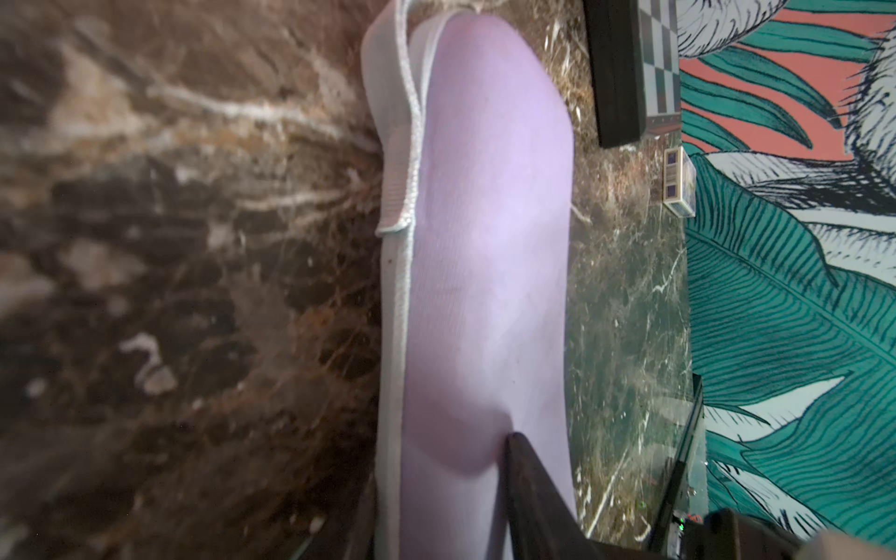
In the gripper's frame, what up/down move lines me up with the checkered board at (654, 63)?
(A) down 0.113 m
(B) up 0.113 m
B
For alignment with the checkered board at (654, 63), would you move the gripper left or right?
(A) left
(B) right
B
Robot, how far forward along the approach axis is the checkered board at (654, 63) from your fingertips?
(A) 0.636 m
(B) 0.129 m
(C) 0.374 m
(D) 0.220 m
D
